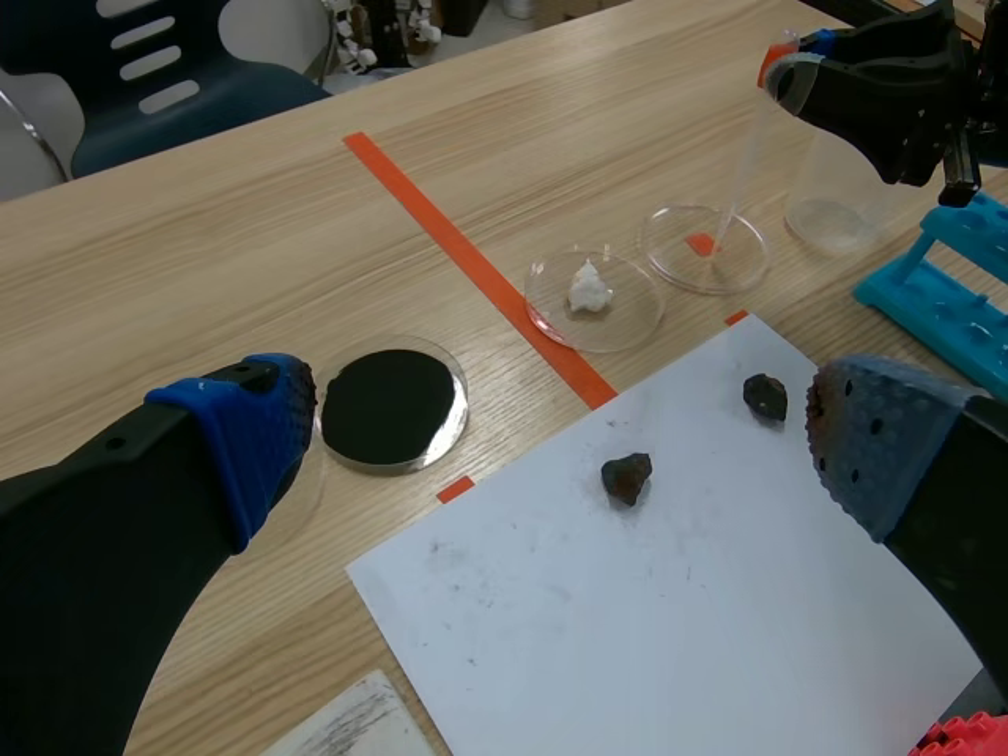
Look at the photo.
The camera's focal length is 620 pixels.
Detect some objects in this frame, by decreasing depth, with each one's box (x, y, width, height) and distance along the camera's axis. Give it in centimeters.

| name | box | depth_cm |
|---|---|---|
| dark blue chair | [0, 0, 328, 176] | 86.5 |
| clear petri dish | [638, 205, 132, 90] | 45.0 |
| clear plastic cup | [784, 131, 117, 124] | 41.9 |
| clear petri dish | [524, 244, 141, 109] | 40.9 |
| white lump | [569, 260, 44, 52] | 39.8 |
| blue test tube rack | [855, 194, 153, 208] | 38.9 |
| clear petri dish | [315, 335, 154, 141] | 35.5 |
| dark brown rock | [743, 373, 45, 49] | 35.1 |
| dark brown rock | [602, 454, 50, 52] | 31.9 |
| clear petri dish | [233, 432, 93, 132] | 31.7 |
| white paper sheet | [348, 317, 632, 439] | 30.6 |

